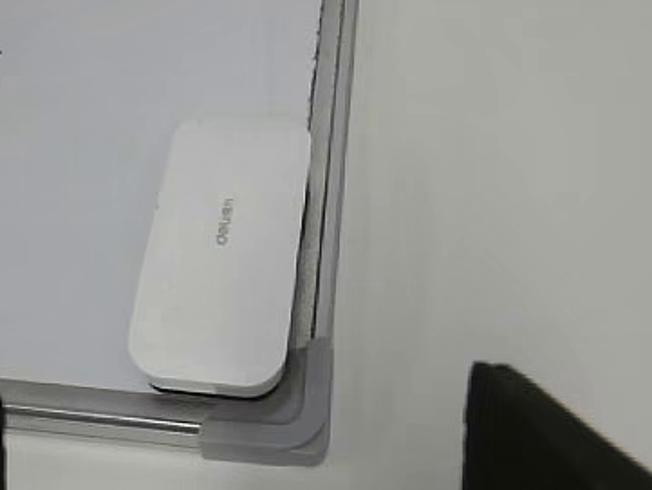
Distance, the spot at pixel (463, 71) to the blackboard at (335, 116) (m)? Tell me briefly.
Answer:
distance from the spot at pixel (463, 71) to the blackboard at (335, 116) is roughly 0.08 metres
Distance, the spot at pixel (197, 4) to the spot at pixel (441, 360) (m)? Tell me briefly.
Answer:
distance from the spot at pixel (197, 4) to the spot at pixel (441, 360) is roughly 0.25 metres
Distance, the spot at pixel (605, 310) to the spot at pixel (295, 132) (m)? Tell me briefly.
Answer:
distance from the spot at pixel (605, 310) to the spot at pixel (295, 132) is roughly 0.15 metres
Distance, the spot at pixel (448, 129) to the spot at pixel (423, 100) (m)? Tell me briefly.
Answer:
distance from the spot at pixel (448, 129) to the spot at pixel (423, 100) is roughly 0.02 metres
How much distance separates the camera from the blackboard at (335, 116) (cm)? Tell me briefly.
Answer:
The distance from the camera to the blackboard at (335, 116) is 44 centimetres.
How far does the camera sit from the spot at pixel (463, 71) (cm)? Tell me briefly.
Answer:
The distance from the camera to the spot at pixel (463, 71) is 47 centimetres.
